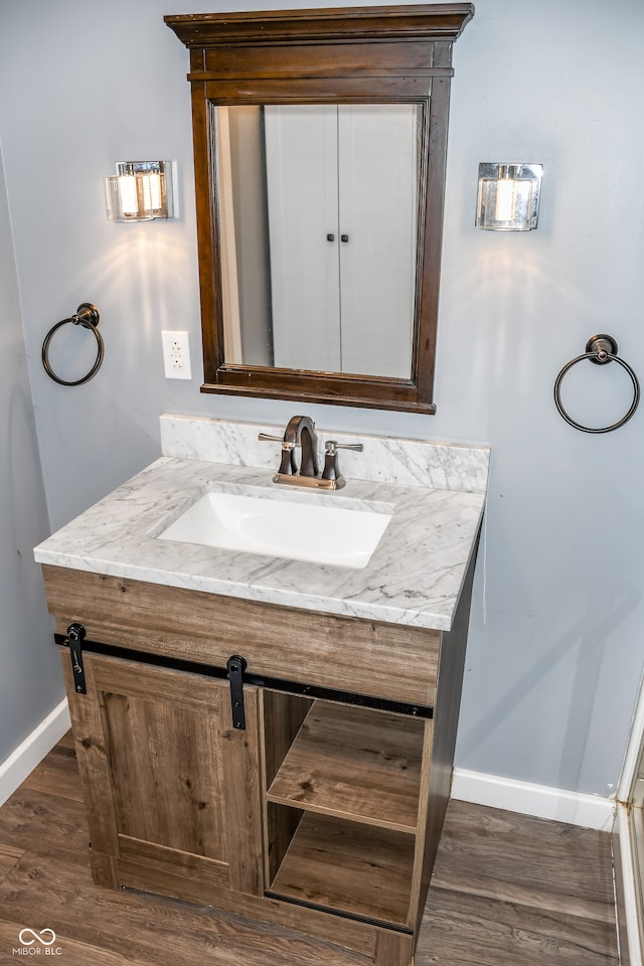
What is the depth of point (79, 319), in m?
1.995
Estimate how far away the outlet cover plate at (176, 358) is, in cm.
198.3
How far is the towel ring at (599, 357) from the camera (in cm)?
167.3
